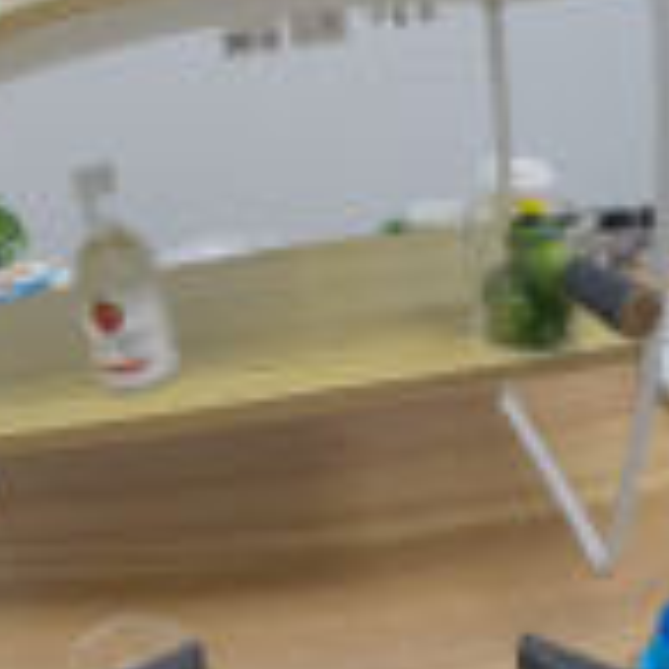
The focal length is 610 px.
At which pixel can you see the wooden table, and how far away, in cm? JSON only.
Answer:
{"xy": [403, 568], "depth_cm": 34.7}

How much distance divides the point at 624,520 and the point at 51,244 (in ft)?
7.080

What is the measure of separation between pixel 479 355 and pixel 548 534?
0.174 m

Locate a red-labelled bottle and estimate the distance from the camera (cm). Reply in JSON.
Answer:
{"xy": [113, 313], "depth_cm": 23.5}

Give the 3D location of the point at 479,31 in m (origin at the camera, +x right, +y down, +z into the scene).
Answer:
(0.493, -1.057, 1.858)

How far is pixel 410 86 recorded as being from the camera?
6.325ft

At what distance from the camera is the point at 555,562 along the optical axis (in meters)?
0.333

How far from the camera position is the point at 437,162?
204.7 centimetres

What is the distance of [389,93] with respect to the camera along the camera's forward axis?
1.931 m

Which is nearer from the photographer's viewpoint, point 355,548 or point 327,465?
point 355,548

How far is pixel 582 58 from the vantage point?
1914 mm

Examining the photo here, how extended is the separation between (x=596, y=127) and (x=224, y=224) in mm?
1428

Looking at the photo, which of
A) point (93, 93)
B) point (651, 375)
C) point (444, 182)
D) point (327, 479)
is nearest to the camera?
point (651, 375)

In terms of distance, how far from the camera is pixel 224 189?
202.3 centimetres

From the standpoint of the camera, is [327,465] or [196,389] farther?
[327,465]

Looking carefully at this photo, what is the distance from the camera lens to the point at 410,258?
1.224 ft

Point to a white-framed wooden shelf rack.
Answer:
(265, 10)

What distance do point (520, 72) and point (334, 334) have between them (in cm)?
199.9

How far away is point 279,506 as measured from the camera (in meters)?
0.414

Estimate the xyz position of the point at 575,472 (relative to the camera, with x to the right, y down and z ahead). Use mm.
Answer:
(175, 99, 405)
